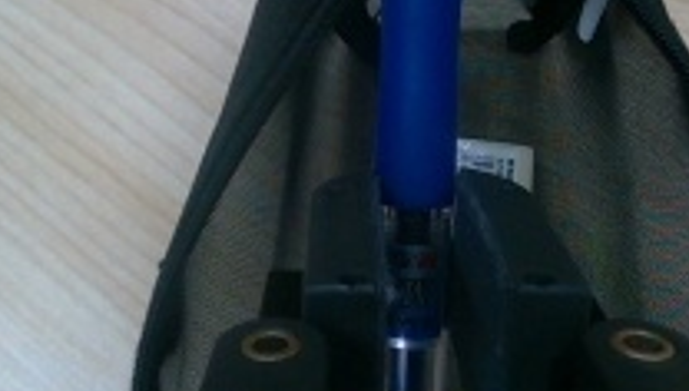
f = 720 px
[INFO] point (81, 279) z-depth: 18.4 cm
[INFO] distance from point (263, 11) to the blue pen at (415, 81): 5.0 cm
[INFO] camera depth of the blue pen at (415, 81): 9.6 cm
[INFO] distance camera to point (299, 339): 7.3 cm
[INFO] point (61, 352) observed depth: 17.7 cm
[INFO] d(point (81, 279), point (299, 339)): 12.8 cm
